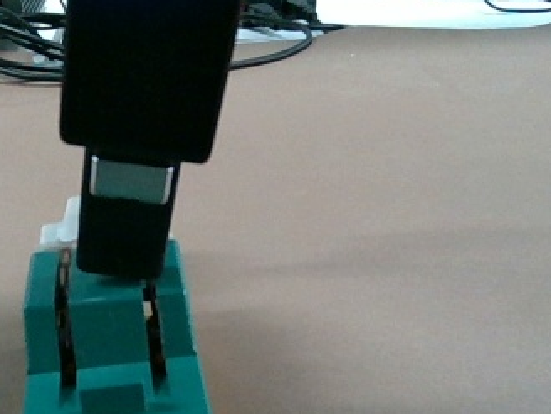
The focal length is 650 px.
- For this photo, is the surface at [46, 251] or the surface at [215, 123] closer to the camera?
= surface at [215, 123]
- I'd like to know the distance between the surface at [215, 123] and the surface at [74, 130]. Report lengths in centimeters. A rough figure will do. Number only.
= 3
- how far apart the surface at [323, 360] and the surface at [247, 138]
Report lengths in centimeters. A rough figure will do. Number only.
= 20
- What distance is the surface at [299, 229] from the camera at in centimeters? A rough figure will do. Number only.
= 29
